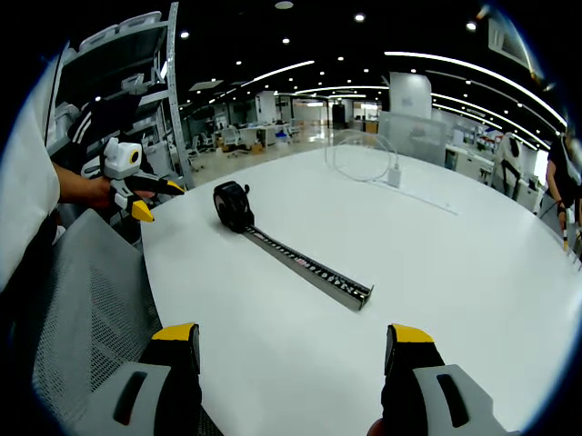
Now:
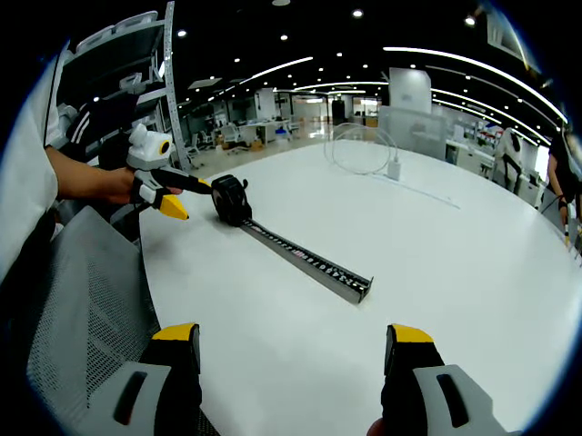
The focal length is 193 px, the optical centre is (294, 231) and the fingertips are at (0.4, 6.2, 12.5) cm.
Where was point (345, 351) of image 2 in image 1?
[345, 356]
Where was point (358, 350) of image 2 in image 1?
[358, 354]
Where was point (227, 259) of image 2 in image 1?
[228, 264]
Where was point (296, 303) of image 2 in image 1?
[298, 310]
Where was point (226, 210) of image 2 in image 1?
[229, 216]
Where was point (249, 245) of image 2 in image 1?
[251, 251]
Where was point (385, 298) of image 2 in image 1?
[384, 305]
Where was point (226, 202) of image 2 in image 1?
[229, 208]
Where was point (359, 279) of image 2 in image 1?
[360, 287]
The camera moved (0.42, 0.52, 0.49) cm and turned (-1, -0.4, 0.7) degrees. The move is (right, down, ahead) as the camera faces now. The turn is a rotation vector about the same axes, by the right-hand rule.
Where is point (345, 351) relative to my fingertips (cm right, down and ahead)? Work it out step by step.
Match in image 1: (345, 356)
Lens distortion: too large to triangulate
Estimated depth ≈ 14.8 cm
Right of the camera ≈ 4.7 cm
Down from the camera ≈ 11.1 cm
Offset = (right, down, depth) - fingertips = (4.7, 11.1, 14.8) - (0.4, 6.2, 12.5) = (4.3, 4.9, 2.3) cm
Is that point where the fingertips would close? no
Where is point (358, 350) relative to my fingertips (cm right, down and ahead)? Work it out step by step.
Match in image 1: (358, 354)
Lens distortion: too large to triangulate
Estimated depth ≈ 14.7 cm
Right of the camera ≈ 6.0 cm
Down from the camera ≈ 11.1 cm
Offset = (right, down, depth) - fingertips = (6.0, 11.1, 14.7) - (0.4, 6.2, 12.5) = (5.6, 4.9, 2.2) cm
Is that point where the fingertips would close? no
